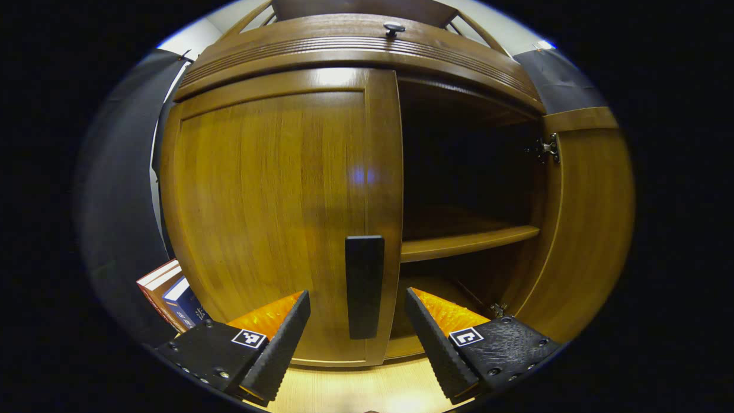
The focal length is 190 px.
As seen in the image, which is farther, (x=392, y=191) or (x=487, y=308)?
(x=487, y=308)

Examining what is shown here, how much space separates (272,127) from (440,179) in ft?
1.440

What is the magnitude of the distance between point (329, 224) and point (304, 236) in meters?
0.026

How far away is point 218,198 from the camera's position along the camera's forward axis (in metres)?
0.137

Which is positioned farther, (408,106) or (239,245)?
(408,106)

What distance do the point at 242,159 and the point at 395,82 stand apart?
0.524 feet

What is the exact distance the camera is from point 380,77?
5.37 inches

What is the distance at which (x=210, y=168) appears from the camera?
128mm

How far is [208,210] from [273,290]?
0.119 meters

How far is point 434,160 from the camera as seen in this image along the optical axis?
46.0 cm

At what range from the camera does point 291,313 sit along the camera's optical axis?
96 mm

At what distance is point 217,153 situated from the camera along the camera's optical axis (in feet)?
0.414

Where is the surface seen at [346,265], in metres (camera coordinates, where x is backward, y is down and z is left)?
(-0.160, 0.060, 0.018)

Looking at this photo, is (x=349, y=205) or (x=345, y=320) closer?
(x=349, y=205)

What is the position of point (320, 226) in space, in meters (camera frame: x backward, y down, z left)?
(-0.163, 0.020, 0.041)

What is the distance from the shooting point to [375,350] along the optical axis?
222mm

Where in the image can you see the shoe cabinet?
(363,48)

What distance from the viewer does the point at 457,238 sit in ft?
0.670
